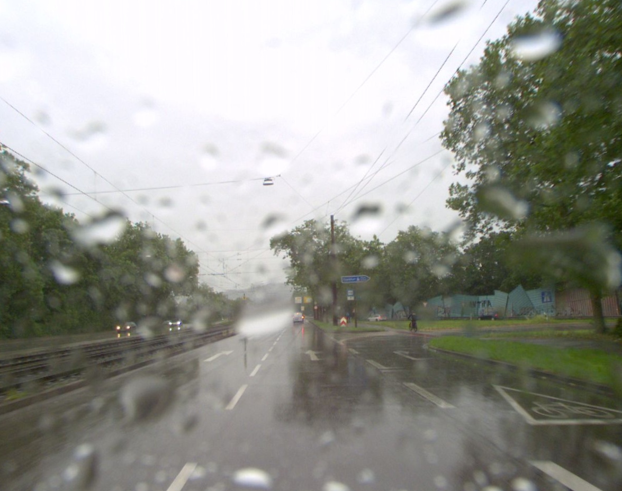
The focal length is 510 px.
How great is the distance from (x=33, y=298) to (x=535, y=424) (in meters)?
48.7

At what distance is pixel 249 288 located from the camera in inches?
2016

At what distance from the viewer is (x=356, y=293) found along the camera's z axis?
44.8 m

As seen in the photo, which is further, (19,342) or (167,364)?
(19,342)

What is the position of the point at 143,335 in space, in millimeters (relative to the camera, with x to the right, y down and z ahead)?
(-13486, 7140, 39565)

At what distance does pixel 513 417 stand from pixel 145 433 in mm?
5203

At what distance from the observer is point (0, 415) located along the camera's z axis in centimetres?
750

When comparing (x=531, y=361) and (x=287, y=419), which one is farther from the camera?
(x=531, y=361)

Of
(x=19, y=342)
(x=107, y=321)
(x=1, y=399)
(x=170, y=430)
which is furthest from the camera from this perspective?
(x=107, y=321)

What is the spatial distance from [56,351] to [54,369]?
9.96m

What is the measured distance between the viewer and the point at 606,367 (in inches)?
438

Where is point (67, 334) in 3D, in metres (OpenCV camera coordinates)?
(-28.60, 10.29, 57.64)

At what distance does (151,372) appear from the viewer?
43.5 ft

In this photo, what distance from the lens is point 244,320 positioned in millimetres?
46123

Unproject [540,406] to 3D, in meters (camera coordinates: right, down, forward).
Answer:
(3.69, 2.60, 8.27)

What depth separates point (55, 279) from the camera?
195ft

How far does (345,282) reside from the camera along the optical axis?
44874 mm

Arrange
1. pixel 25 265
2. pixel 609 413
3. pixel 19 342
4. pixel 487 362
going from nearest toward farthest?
pixel 609 413, pixel 487 362, pixel 19 342, pixel 25 265

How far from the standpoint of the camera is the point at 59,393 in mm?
9583

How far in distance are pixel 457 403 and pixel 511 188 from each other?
17633 mm

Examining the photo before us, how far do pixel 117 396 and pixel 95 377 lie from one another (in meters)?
2.81

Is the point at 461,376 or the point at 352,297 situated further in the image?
the point at 352,297

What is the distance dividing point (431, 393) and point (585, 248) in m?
19.3
